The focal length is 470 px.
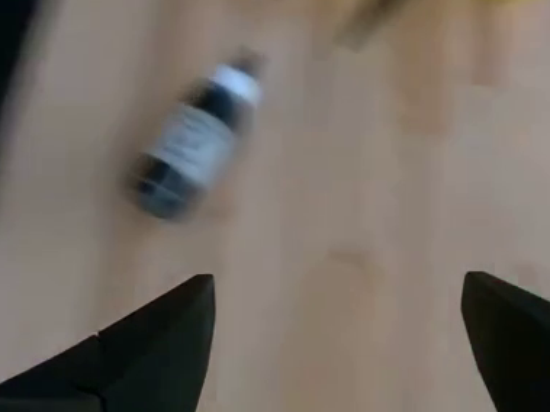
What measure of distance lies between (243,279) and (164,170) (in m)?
0.08

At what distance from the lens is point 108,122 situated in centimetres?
29.9

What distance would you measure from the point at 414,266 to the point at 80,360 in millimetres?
247

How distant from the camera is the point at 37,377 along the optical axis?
2.52 inches

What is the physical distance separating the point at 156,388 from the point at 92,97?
0.27m

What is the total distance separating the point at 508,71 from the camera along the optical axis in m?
0.34

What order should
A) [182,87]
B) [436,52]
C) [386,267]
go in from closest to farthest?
[386,267] → [182,87] → [436,52]

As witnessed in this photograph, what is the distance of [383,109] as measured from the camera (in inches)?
12.62

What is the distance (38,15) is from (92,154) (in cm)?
10.7

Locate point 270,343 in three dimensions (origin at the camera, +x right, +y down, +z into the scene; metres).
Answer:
(-0.002, 0.077, 0.264)

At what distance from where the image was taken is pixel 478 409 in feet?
0.86

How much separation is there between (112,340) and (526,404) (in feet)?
0.23

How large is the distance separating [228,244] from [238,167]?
0.163 ft

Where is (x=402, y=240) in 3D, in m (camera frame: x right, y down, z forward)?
(0.081, 0.021, 0.292)

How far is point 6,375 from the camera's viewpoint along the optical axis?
24.8 centimetres

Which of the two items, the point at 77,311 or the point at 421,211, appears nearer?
the point at 77,311

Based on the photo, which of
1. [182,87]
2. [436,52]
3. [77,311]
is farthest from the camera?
[436,52]

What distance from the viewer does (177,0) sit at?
333mm

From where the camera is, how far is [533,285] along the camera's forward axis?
0.950 ft

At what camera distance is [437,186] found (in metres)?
0.31

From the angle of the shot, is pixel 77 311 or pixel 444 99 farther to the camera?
pixel 444 99

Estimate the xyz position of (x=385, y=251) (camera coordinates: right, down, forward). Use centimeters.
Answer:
(6.9, 2.8, 28.8)
